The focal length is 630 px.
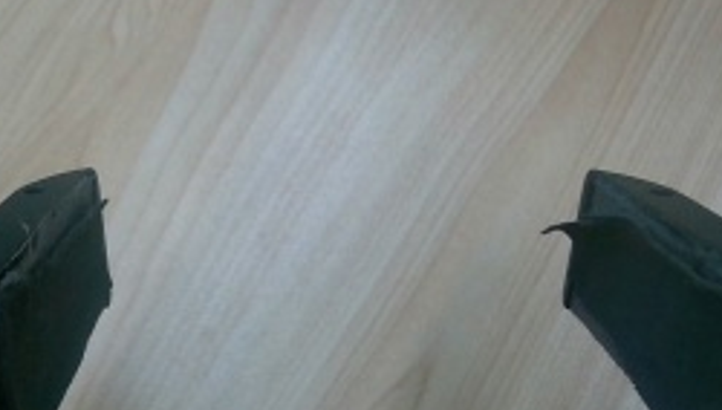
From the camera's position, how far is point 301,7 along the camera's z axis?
21.5cm

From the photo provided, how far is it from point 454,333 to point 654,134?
7.6cm

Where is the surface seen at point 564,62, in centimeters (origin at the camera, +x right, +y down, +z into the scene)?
(5.8, -4.1, 19.0)

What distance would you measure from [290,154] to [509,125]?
0.06 metres

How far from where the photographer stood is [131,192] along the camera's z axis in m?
0.19

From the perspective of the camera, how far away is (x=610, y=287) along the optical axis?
0.321 feet

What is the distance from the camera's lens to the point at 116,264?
0.18 meters

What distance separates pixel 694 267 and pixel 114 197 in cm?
16.5

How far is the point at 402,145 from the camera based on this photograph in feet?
0.61

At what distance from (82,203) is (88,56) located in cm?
15.1

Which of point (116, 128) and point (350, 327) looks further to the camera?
point (116, 128)

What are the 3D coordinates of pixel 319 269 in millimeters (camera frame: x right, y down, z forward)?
(-12, 18, 173)

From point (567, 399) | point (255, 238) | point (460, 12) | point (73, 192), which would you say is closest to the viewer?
point (73, 192)

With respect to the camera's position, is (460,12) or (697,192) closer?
(697,192)

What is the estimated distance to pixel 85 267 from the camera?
0.300 ft

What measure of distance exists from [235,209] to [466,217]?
0.07 metres

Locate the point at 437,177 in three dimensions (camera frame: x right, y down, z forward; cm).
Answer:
(2.1, -0.8, 18.0)

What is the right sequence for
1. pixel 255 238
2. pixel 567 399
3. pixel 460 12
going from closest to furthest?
1. pixel 567 399
2. pixel 255 238
3. pixel 460 12

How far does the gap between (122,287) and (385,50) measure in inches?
4.32

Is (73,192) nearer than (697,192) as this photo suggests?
Yes

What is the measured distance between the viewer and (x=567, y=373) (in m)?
0.15

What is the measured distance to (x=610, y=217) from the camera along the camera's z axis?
0.320 ft

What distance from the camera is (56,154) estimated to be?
0.672 ft
